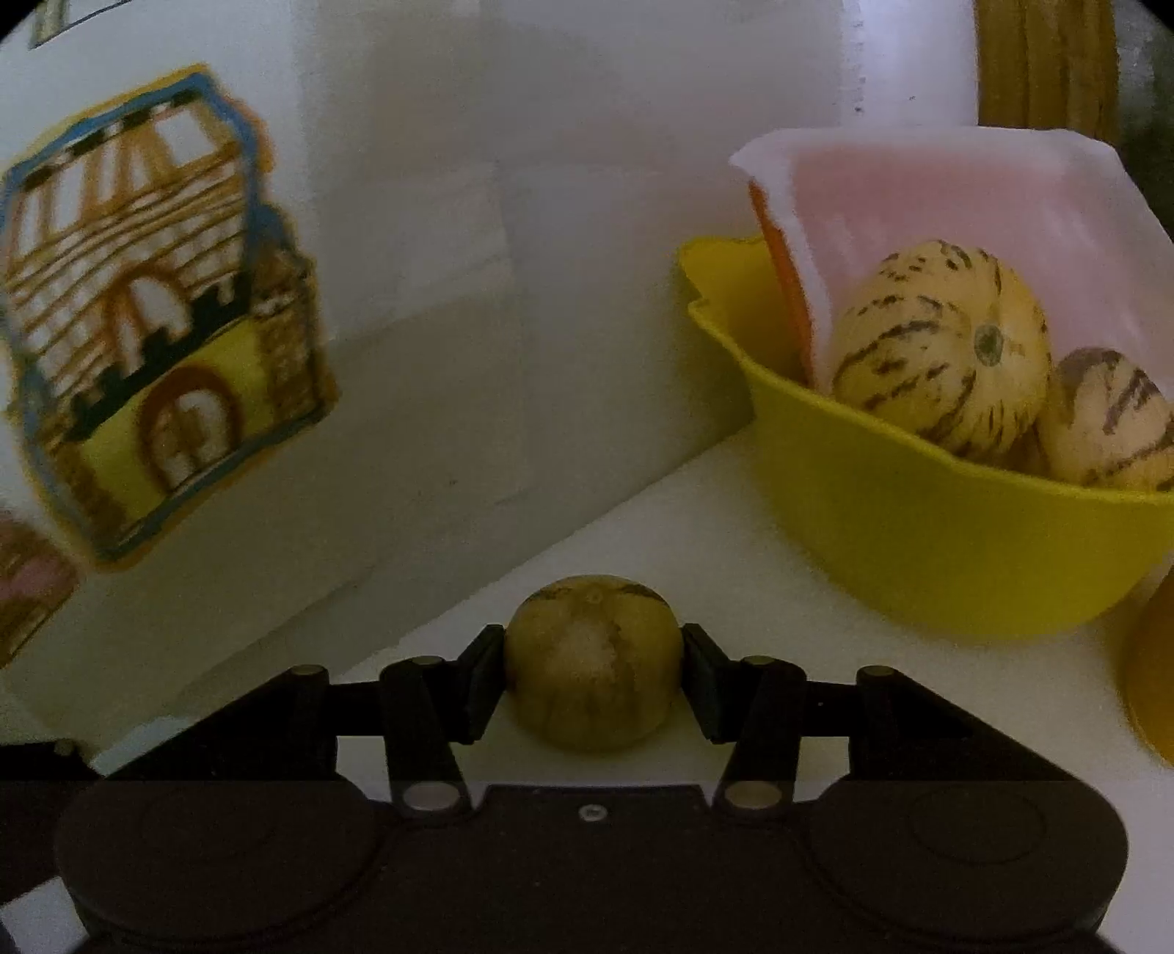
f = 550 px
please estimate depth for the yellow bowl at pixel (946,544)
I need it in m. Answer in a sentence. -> The distance between the lens and the yellow bowl at pixel (946,544) is 0.108 meters.
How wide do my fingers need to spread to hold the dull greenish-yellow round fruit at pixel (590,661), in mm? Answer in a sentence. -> From the image, the width of the dull greenish-yellow round fruit at pixel (590,661) is estimated at 40 millimeters.
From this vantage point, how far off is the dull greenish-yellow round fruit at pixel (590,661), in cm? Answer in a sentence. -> The estimated depth of the dull greenish-yellow round fruit at pixel (590,661) from the camera is 11.5 centimeters.
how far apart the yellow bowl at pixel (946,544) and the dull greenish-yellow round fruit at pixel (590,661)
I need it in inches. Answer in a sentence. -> The dull greenish-yellow round fruit at pixel (590,661) lies at a distance from the yellow bowl at pixel (946,544) of about 3.4 inches.
